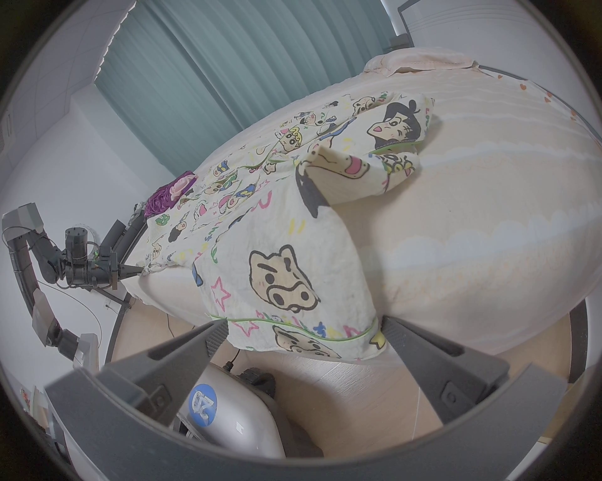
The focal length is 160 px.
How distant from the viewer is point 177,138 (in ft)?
5.227

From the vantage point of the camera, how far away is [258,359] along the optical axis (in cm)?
48.0

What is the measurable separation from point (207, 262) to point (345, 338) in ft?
0.425

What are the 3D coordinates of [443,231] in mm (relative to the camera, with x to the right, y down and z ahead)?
(75, -5, 68)

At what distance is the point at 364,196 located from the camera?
96 mm

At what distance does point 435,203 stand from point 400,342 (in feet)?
0.262

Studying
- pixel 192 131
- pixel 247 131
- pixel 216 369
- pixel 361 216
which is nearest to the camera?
pixel 361 216

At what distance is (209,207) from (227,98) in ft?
5.986

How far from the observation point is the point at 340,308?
0.076m

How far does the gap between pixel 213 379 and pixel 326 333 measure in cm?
37.2

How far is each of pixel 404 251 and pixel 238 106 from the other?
6.532 ft

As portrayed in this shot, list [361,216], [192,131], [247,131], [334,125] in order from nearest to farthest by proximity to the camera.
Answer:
[361,216], [334,125], [247,131], [192,131]

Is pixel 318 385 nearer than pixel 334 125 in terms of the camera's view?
No

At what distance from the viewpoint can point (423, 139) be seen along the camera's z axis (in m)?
0.106

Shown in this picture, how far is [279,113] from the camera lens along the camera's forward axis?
79.6 centimetres

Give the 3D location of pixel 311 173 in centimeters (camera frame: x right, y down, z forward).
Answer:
(0.5, -3.3, 7.7)

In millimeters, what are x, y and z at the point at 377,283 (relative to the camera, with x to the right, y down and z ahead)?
(40, 22, 77)

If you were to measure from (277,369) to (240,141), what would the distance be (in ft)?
3.206

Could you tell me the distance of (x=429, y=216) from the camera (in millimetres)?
76

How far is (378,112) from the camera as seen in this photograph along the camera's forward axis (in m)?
0.110

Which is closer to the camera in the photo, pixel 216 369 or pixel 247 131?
pixel 216 369

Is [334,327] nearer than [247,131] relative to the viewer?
Yes

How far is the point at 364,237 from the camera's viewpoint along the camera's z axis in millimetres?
88
